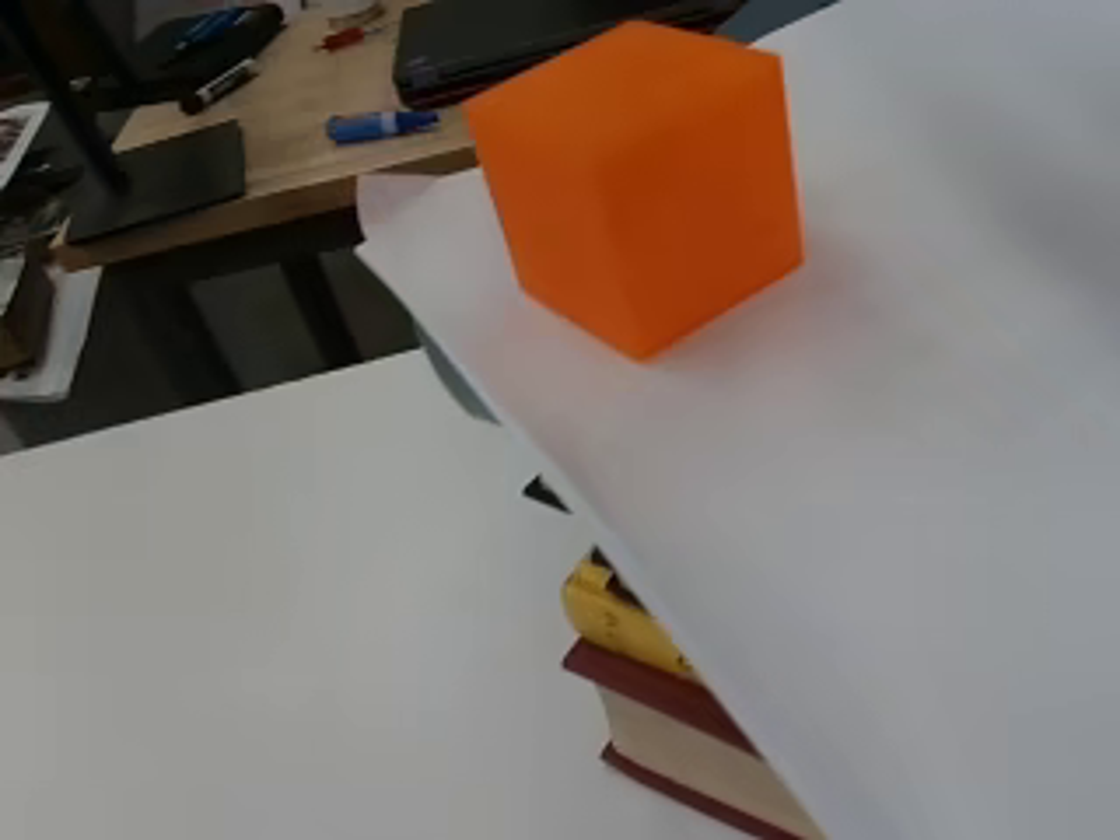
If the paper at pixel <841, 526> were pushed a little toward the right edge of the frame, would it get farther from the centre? yes
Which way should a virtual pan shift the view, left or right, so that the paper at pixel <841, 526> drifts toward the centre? right
